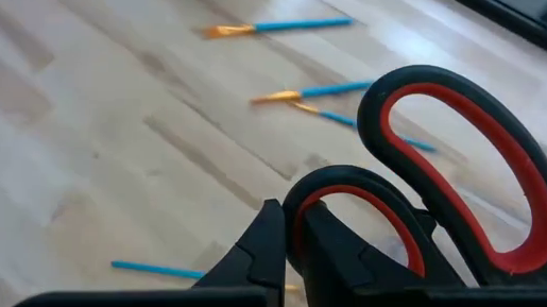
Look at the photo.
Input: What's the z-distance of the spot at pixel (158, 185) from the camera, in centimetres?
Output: Approximately 32.5 cm.
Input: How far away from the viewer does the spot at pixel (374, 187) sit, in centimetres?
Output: Approximately 10.6 cm.
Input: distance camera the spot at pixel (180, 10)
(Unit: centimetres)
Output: Approximately 42.4 cm.
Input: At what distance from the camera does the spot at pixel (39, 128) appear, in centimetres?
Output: Approximately 33.9 cm.
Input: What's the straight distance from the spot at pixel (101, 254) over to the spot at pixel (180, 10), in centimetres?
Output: Approximately 29.5 cm.
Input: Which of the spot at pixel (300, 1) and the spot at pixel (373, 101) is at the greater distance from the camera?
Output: The spot at pixel (300, 1).
